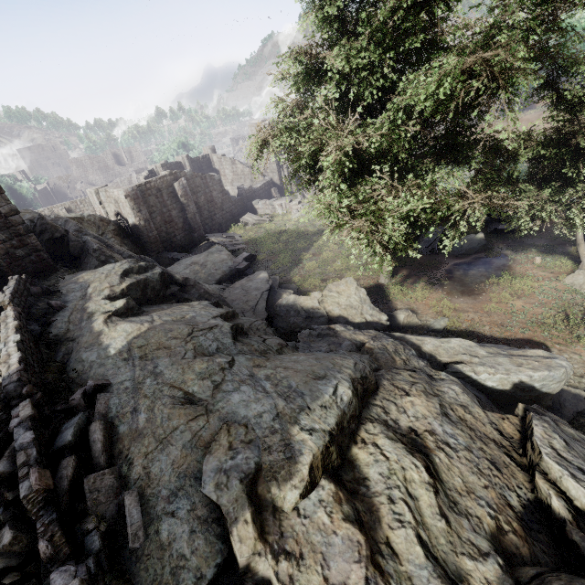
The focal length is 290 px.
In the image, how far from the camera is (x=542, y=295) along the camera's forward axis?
1278 centimetres

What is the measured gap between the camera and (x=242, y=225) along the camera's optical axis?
3322 centimetres

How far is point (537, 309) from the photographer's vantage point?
1223 centimetres

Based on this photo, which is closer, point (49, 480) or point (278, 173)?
point (49, 480)

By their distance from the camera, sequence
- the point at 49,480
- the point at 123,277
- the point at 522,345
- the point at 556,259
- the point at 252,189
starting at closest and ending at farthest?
1. the point at 49,480
2. the point at 123,277
3. the point at 522,345
4. the point at 556,259
5. the point at 252,189

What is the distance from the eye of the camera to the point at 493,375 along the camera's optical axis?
7.39m

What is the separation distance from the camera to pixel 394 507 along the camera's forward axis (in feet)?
11.9

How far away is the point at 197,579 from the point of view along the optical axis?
296 cm

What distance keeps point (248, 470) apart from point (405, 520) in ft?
6.43

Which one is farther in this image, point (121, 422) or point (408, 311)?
point (408, 311)

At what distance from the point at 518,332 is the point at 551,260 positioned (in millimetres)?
6217

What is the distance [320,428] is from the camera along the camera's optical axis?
4.06m

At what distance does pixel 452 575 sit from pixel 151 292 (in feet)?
33.0

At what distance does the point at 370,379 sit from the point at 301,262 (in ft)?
54.2

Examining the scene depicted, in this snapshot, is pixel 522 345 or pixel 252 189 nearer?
pixel 522 345

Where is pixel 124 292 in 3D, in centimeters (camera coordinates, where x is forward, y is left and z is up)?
(907, 520, 1)

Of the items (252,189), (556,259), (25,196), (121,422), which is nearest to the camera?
(121,422)

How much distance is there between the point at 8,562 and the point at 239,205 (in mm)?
35271

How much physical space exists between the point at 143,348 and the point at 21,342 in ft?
7.40

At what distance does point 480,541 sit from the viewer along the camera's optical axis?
3461mm

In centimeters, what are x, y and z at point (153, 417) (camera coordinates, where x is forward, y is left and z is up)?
(454, 216, -193)

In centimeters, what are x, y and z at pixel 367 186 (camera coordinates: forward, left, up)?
(905, -233, 327)

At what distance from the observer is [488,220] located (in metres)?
19.8
